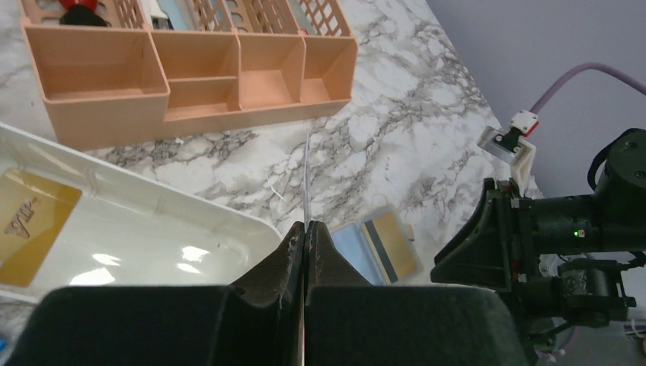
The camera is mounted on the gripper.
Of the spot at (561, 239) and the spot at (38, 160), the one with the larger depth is the spot at (561, 239).
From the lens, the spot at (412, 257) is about 45 cm away.
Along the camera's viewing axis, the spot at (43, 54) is 25 cm out.
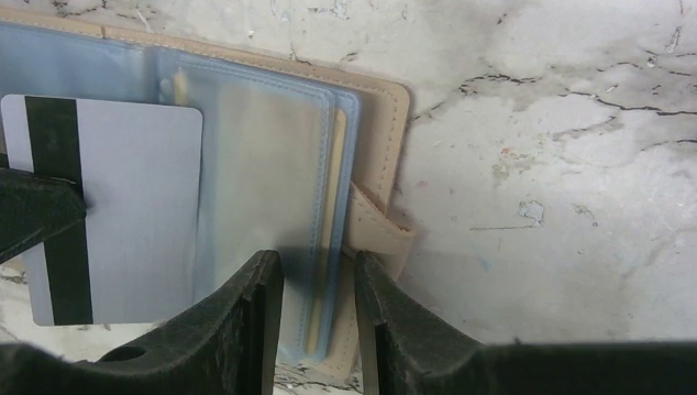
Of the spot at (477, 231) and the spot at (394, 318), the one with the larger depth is the spot at (477, 231).
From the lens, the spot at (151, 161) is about 15 cm away.
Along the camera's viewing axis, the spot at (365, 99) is 14 cm out.
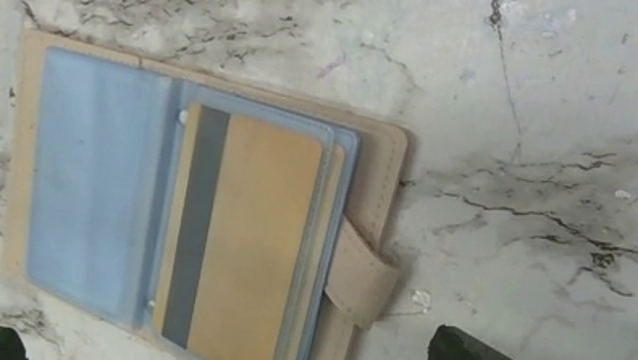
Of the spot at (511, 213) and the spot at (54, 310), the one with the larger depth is the spot at (54, 310).
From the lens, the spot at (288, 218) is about 22 cm away.
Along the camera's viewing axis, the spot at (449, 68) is 21 cm out.
